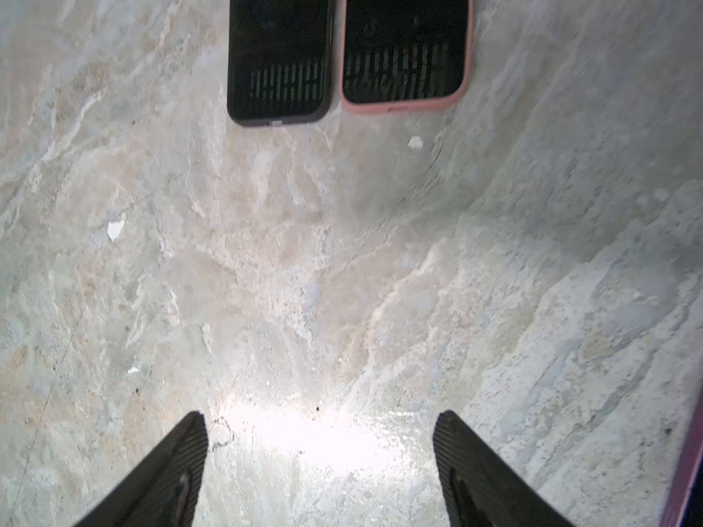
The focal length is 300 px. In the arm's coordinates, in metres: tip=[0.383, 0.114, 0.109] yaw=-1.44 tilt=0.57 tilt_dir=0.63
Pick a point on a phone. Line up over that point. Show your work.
Phone: pixel (407, 48)
Going straight down, the gripper lands at: (361, 345)
Gap right in the image ≈ 0.031 m
Gap up in the image ≈ 0.167 m
Image right, in the arm's axes = (cos(yaw), sin(yaw)) = (cos(-1.44), sin(-1.44)) = (0.130, -0.991)
Image up, in the arm's axes = (-sin(yaw), cos(yaw)) = (0.991, 0.130)
Move = gap right * image right + gap up * image up = 0.031 * (0.130, -0.991) + 0.167 * (0.991, 0.130) = (0.170, -0.009) m
Target = tip + move = (0.383, 0.114) + (0.170, -0.009) = (0.553, 0.105) m
Distance to move = sqrt(0.170^2 + (-0.009)^2) = 0.170 m
Already lined up (within 0.02 m)? 0.170 >= 0.02, so no
